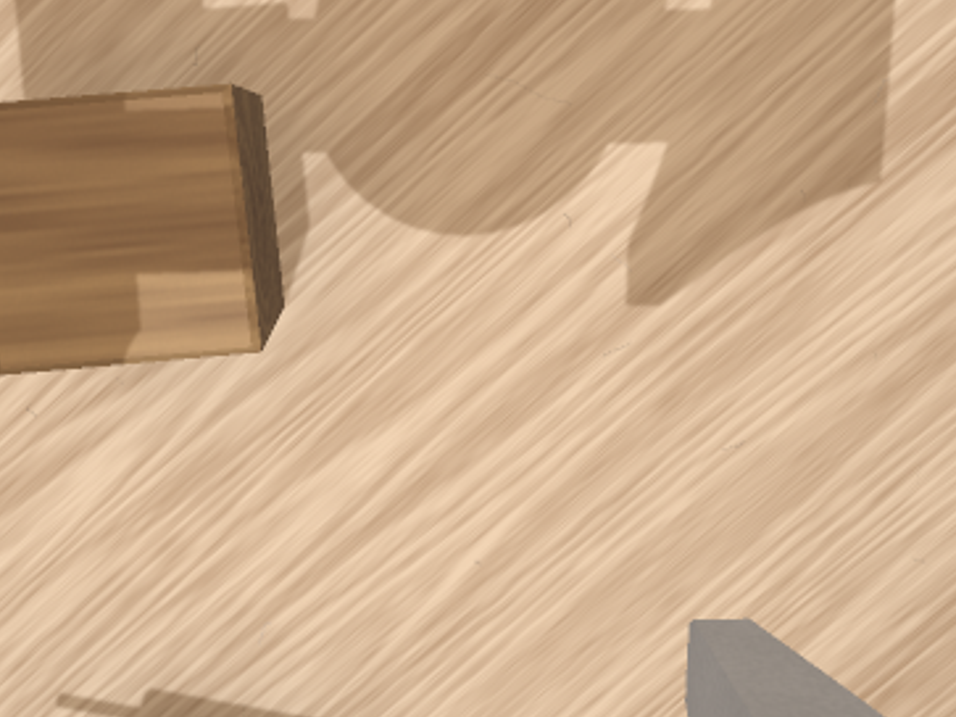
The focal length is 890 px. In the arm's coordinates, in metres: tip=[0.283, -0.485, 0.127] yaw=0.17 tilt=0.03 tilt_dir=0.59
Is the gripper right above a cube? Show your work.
Cube: pixel (122, 225)
Where the gripper would land: (345, 436)
Error right in the image ~ -0.032 m
Error up in the image ~ 0.050 m
Image right, in the arm's axes = (cos(yaw), sin(yaw)) = (cos(0.17), sin(0.17)) = (0.986, 0.169)
Image up, in the arm's axes = (-sin(yaw), cos(yaw)) = (-0.169, 0.986)
Move = error right * image right + error up * image up = -0.032 * (0.986, 0.169) + 0.050 * (-0.169, 0.986) = (-0.040, 0.044) m
New position = tip + move = (0.283, -0.485) + (-0.040, 0.044) = (0.243, -0.441) m
Distance to move = sqrt((-0.040)**2 + 0.044**2) = 0.059 m
Lined up (within 0.02 m)? 0.059 >= 0.02, so no
